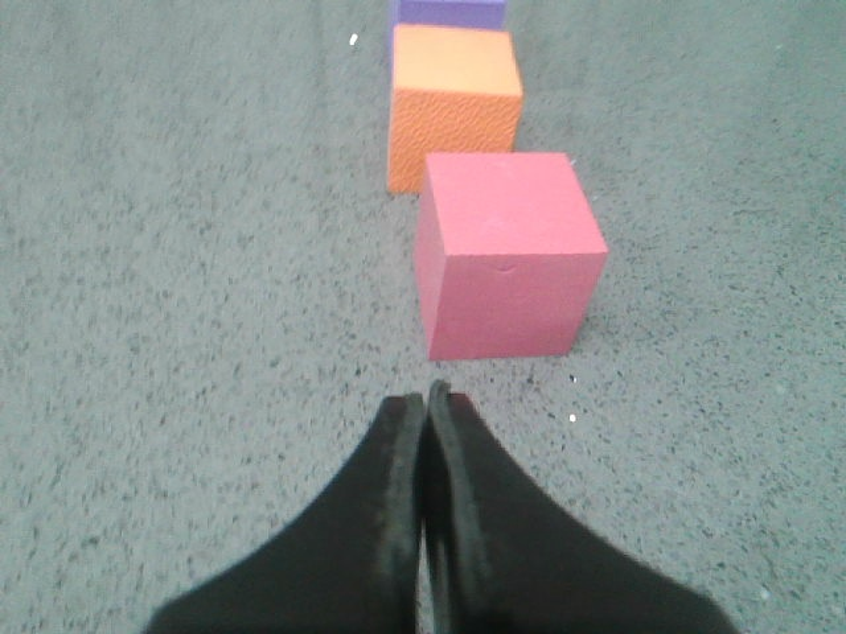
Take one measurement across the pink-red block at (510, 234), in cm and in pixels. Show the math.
Actual size: about 8.3 cm
Opposite edges: (510, 153), (510, 355)
Size in pixels = 355 - 153 = 202 px
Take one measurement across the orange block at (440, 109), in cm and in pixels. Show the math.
Actual size: about 6.0 cm
Opposite edges: (391, 107), (520, 114)
Size in pixels = sqrt((520 - 391)^2 + (114 - 107)^2) = 129 px
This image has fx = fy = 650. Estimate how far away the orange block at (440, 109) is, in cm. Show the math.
Distance from the camera = focal length * actual size / size in pixels = 650 * 6.0 / 129 = 30.2 cm
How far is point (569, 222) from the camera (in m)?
0.241
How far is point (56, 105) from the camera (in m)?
0.369
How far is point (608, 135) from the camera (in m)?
0.397
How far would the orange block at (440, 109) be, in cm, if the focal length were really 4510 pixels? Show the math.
Distance from the camera = focal length * actual size / size in pixels = 4510 * 6.0 / 129 = 209.8 cm
